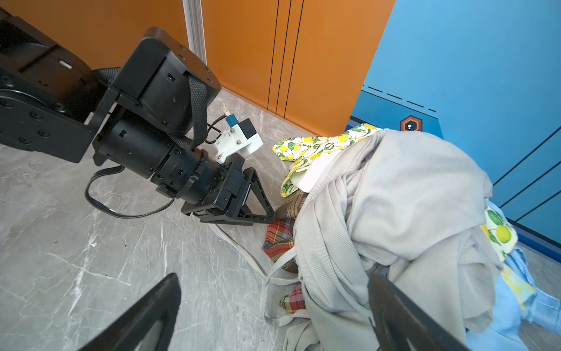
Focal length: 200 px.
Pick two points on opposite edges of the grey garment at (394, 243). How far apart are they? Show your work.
Physical size: about 22.7 cm
Edges: (294, 237), (492, 249)
Apparent size = sqrt((492 - 294)^2 + (249 - 237)^2) = 198 px
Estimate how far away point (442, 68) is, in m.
0.382
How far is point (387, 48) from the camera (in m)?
0.421
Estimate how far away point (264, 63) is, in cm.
62.8
